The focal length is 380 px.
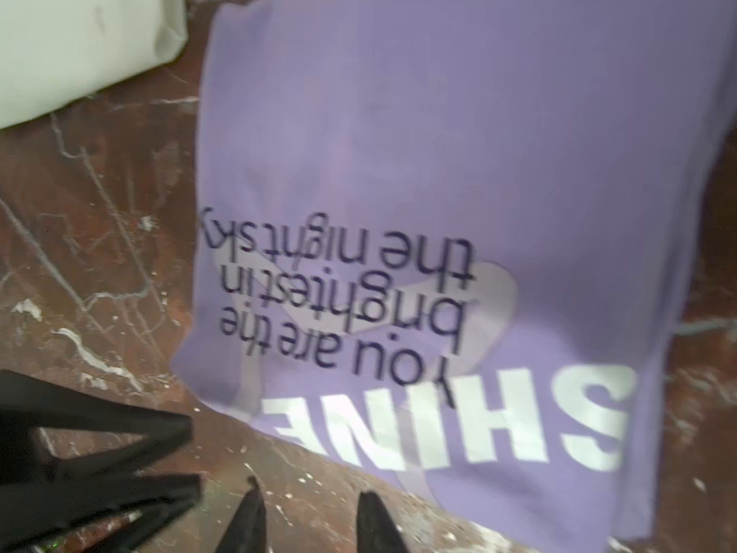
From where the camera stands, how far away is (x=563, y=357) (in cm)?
14.7

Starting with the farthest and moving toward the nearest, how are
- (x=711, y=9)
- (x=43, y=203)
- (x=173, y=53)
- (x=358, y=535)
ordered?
(x=43, y=203) > (x=173, y=53) > (x=711, y=9) > (x=358, y=535)

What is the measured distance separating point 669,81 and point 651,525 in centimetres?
14.6

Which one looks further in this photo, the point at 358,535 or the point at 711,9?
the point at 711,9

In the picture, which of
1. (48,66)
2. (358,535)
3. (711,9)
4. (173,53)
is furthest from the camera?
(48,66)

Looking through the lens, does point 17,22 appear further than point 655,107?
Yes

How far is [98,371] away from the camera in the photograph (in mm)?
274

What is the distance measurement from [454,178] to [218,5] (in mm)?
166

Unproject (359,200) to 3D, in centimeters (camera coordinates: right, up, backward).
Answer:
(-0.5, 3.0, -16.6)

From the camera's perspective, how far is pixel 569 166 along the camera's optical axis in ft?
0.499

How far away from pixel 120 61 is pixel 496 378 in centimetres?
26.6

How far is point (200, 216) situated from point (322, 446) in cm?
12.6

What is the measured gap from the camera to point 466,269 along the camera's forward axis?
0.155 m

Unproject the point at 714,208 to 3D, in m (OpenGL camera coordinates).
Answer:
(0.110, 0.020, -0.145)

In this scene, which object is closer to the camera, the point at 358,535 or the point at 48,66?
the point at 358,535

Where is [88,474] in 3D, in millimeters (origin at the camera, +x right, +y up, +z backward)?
(-121, -81, -145)

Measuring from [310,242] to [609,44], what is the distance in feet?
0.406

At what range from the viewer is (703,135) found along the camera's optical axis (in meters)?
0.143

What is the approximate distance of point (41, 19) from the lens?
0.231 meters

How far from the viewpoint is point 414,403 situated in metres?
0.158

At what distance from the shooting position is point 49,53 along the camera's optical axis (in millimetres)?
234

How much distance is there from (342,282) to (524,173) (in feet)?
0.260

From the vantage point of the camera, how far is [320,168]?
0.565ft
